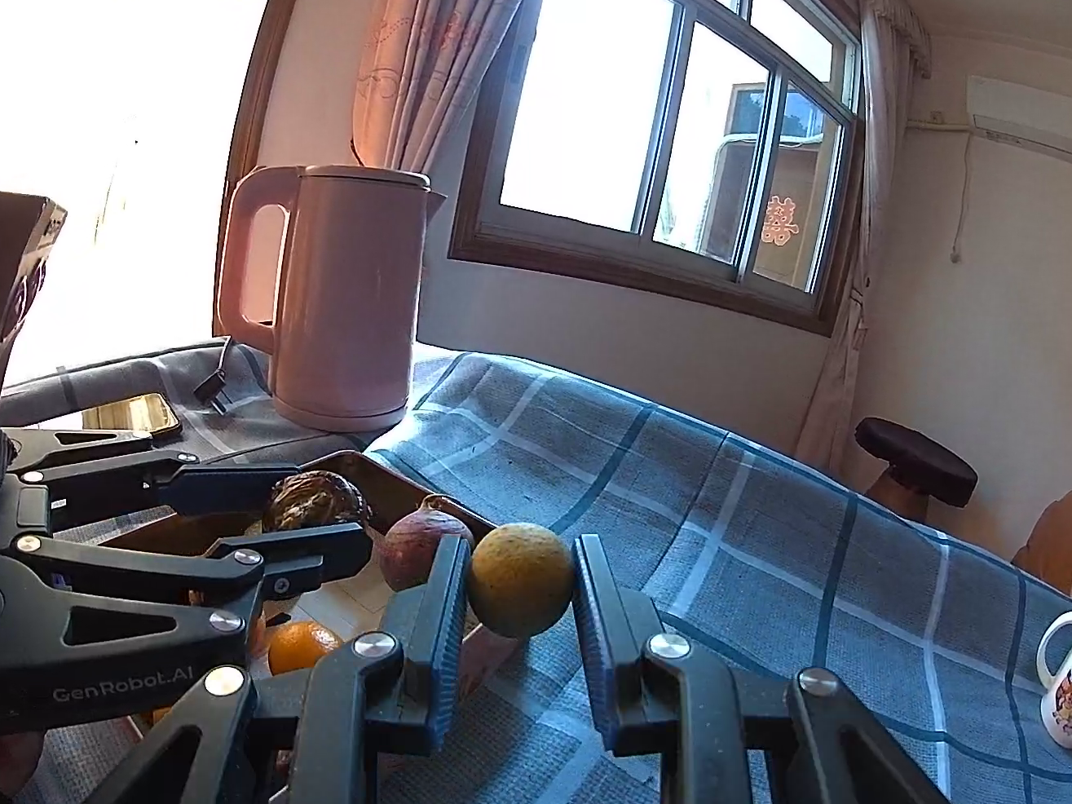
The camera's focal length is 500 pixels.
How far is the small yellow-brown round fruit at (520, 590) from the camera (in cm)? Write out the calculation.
True span ≈ 2.6 cm
Endpoints: (520, 523), (520, 638)
Span in the image = 638 - 523 = 115 px
Distance = focal length × true span / span in the image = 500 × 2.6 / 115 = 11.3 cm
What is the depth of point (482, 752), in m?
0.178
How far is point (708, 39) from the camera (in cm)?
125.6
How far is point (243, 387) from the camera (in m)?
0.447
